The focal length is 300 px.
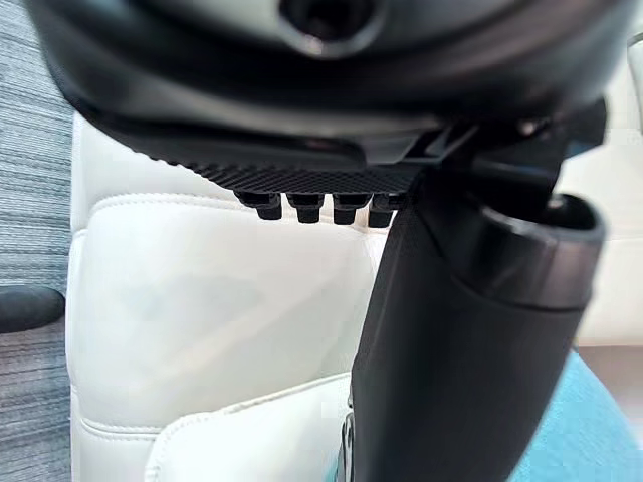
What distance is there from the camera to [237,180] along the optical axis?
3.14 inches

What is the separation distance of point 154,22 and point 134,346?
10.83 inches

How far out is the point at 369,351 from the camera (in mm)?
66

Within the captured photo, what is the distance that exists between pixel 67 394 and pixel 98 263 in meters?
0.366

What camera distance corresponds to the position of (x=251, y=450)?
0.761 ft

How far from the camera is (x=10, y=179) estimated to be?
454 mm

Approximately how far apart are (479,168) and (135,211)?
0.289m

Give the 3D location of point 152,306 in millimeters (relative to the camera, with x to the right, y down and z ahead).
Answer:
(-151, 42, 248)

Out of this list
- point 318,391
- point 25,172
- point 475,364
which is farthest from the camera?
point 25,172

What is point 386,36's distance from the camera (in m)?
0.037

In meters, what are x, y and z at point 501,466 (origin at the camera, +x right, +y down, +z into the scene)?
(0.029, 0.036, 0.051)

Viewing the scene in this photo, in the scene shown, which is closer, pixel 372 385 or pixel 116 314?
pixel 372 385

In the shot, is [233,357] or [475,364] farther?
[233,357]

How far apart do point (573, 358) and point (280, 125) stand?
1.110 ft

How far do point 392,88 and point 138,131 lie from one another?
0.043m

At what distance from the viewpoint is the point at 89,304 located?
0.886 feet

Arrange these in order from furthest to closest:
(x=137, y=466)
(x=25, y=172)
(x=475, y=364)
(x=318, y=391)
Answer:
(x=25, y=172) > (x=318, y=391) > (x=137, y=466) > (x=475, y=364)

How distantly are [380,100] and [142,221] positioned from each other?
27.4cm

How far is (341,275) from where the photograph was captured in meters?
0.348

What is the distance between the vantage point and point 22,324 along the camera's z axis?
425mm

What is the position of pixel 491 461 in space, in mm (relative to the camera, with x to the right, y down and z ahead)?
(27, 35, 50)

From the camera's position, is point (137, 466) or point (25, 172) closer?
point (137, 466)

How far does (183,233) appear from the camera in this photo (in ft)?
0.836
